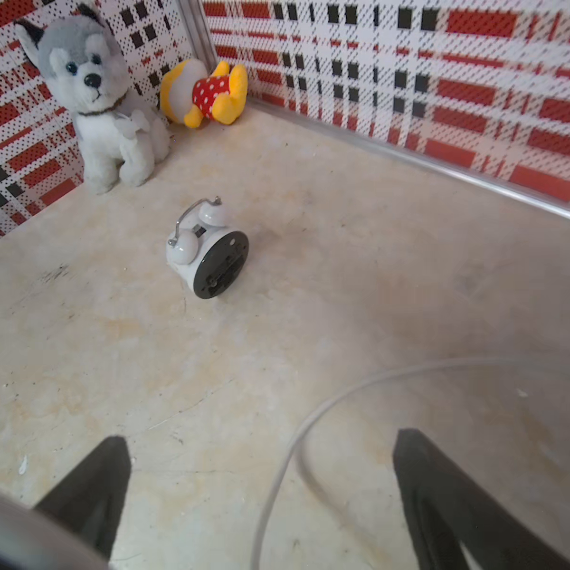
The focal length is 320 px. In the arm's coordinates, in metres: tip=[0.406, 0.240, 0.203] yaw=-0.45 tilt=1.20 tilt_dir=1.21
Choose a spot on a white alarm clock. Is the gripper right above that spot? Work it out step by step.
White alarm clock: at (206, 248)
Spot straight below the gripper: (311, 534)
Gap right in the image: about -0.076 m
Gap up in the image: about 0.203 m
Image right, in the arm's axes = (cos(yaw), sin(yaw)) = (cos(-0.45), sin(-0.45)) = (0.900, -0.435)
Image up, in the arm's axes = (-sin(yaw), cos(yaw)) = (0.435, 0.900)
Move = gap right * image right + gap up * image up = -0.076 * (0.900, -0.435) + 0.203 * (0.435, 0.900) = (0.020, 0.216) m
Goal = tip + move = (0.406, 0.240) + (0.020, 0.216) = (0.426, 0.456) m
Length of the move = sqrt(0.020^2 + 0.216^2) = 0.217 m
Lined up (within 0.02 m)? 0.217 >= 0.02, so no
